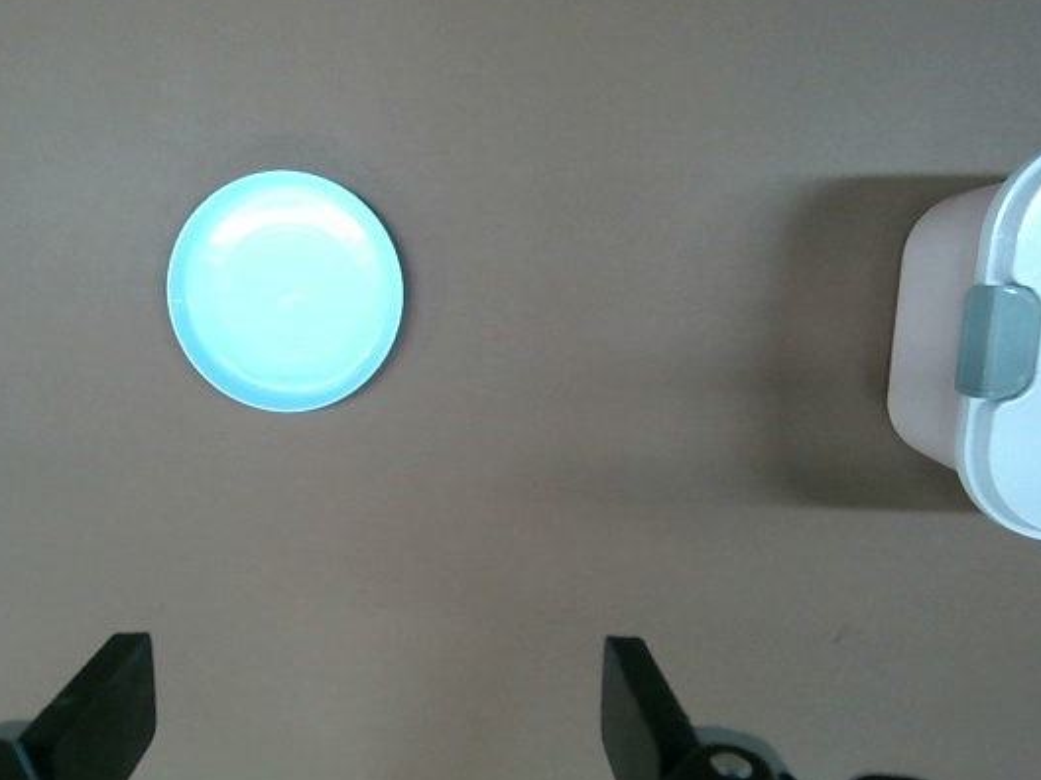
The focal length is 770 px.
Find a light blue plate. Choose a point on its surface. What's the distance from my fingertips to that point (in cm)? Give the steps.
Where the fingertips would meet: at (377, 679), depth ≈ 16.4 cm
Light blue plate: at (286, 272), depth ≈ 59.6 cm
Ahead = object depth - fingertip depth = 59.6 - 16.4 = 43.2 cm
Right of the fingertips ≈ -9.8 cm
Down from the fingertips ≈ -15.4 cm
Distance = √(ahead² + right² + down²) = √(43.2² + (-9.8)² + (-15.4)²) = 46.9 cm
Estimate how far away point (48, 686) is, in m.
0.672
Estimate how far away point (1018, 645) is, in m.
0.616
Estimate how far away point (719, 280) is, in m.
0.585
